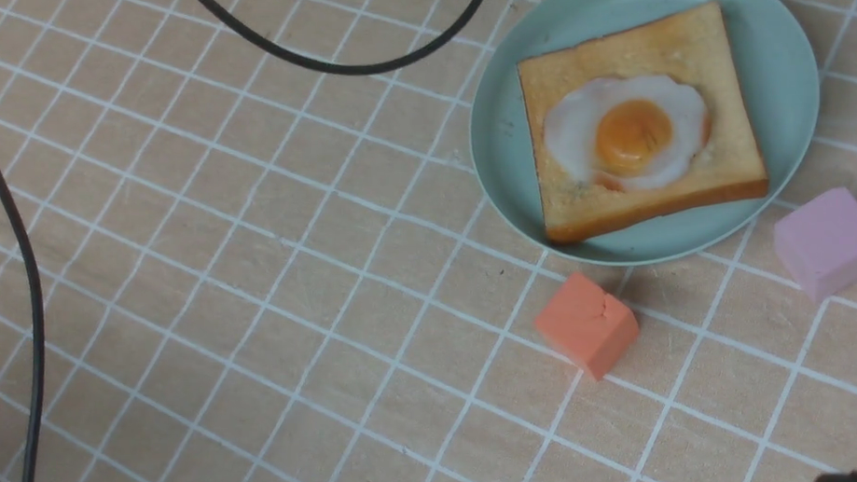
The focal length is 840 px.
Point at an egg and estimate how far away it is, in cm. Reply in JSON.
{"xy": [628, 124], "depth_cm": 43.9}
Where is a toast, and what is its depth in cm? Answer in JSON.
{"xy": [679, 47], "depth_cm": 45.6}
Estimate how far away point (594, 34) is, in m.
0.495
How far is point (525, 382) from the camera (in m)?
0.441
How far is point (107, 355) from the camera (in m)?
0.516
